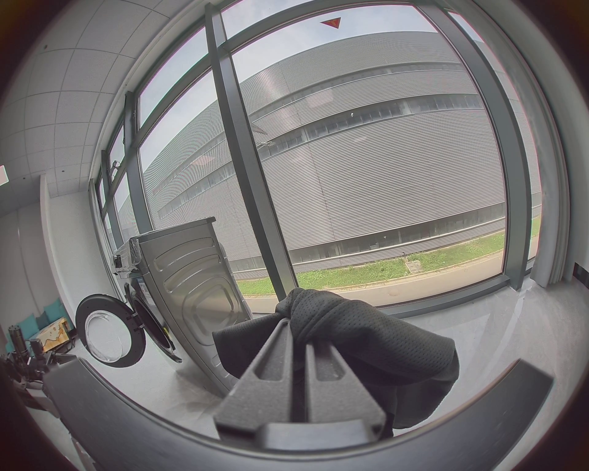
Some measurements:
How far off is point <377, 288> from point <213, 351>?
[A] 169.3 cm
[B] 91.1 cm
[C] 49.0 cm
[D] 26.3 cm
B
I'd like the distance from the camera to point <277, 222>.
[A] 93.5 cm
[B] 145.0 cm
A
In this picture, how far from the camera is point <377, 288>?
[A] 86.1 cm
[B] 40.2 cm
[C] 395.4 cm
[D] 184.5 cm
A
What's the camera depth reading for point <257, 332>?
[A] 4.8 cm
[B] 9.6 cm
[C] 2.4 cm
B
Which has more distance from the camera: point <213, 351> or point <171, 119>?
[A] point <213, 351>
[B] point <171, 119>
B
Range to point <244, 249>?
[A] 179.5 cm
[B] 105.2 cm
B
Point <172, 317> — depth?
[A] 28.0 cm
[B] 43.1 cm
B
